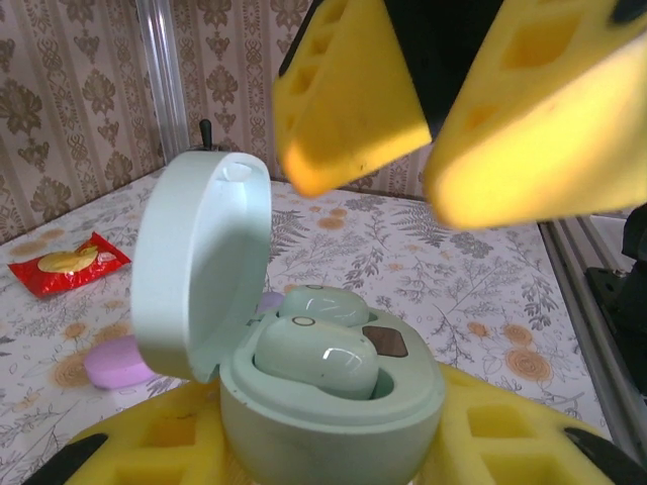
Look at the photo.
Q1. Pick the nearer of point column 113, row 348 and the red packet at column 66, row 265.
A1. Point column 113, row 348.

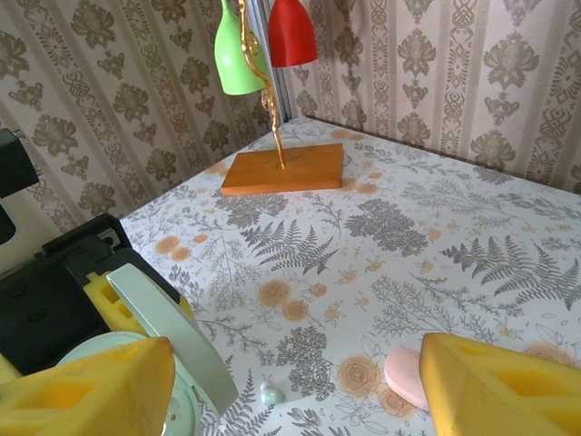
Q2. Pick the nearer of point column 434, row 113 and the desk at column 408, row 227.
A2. The desk at column 408, row 227.

